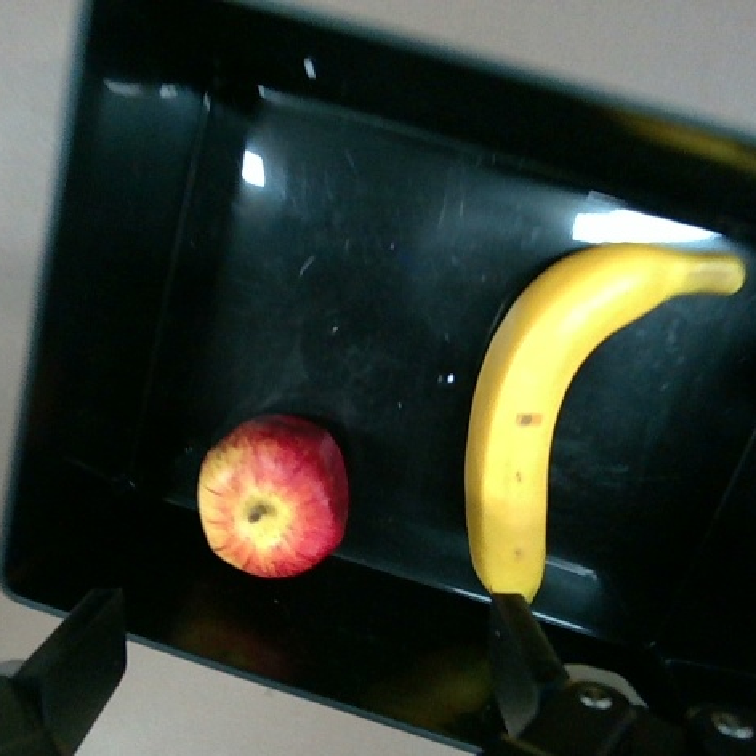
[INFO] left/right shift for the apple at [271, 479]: 2.2 centimetres to the left
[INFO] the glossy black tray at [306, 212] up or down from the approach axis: Up
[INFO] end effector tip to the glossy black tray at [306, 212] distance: 20.1 centimetres
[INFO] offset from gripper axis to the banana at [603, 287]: 11.6 centimetres to the right / 9.7 centimetres up
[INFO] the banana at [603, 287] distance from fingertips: 18.1 centimetres
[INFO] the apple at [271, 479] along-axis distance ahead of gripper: 10.2 centimetres
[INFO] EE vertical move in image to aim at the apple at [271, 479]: Up
